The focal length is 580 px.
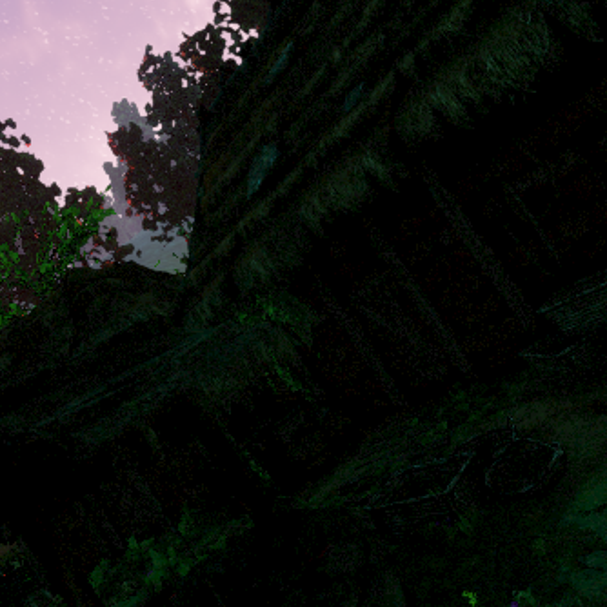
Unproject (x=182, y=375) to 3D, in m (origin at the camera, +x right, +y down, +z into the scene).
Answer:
(-0.80, 0.47, 3.68)

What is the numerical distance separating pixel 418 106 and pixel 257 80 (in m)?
5.92

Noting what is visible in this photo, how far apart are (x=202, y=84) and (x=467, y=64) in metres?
46.8

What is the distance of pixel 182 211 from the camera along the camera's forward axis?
5900cm

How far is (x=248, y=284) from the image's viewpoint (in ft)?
33.9

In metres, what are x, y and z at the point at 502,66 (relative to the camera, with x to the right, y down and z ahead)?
(2.05, -2.53, 6.92)

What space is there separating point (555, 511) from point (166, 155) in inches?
2360

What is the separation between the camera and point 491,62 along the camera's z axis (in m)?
6.96

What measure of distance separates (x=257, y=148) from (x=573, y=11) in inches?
253

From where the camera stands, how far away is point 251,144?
37.9 feet

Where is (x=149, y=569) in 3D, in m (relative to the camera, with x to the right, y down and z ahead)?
(-2.37, 4.09, 8.43)

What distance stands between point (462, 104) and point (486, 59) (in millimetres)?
509

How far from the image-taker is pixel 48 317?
44.0ft

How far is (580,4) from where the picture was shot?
6.35m

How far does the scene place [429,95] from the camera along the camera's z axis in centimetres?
754

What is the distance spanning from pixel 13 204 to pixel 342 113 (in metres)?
53.6

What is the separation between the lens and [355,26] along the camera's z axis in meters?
9.55

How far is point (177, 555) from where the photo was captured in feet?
29.8
